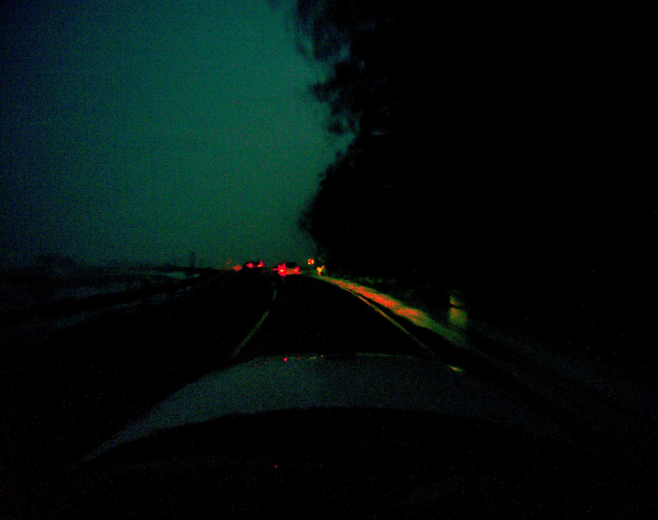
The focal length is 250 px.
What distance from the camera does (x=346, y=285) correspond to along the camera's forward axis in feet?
42.8

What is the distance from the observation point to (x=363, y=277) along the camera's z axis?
64.4ft

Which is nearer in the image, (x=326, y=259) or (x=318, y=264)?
(x=318, y=264)

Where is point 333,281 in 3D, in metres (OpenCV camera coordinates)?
(-0.02, 1.44, 15.97)

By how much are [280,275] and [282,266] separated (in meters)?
0.76

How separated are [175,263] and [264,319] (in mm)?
58304

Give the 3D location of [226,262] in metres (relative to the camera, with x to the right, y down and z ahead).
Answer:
(-20.35, 0.79, 46.62)

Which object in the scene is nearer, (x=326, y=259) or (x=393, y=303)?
(x=393, y=303)

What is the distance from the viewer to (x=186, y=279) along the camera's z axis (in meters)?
13.0

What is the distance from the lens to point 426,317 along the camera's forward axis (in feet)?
19.1

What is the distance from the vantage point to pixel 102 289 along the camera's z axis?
15.0 m

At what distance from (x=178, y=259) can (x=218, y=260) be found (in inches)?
628

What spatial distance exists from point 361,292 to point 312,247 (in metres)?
15.4

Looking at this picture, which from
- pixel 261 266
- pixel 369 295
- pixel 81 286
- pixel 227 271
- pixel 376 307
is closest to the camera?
pixel 376 307

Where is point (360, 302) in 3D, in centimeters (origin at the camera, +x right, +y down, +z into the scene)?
(94, 149, 851)

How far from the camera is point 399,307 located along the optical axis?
698 cm

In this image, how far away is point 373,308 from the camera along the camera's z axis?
25.2ft

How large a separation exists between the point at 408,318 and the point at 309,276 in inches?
647

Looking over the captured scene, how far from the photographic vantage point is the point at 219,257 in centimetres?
4579

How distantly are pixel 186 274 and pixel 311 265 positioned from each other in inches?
535

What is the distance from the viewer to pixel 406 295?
37.9 feet

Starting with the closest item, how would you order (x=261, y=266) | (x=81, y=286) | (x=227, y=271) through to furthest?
(x=81, y=286), (x=261, y=266), (x=227, y=271)
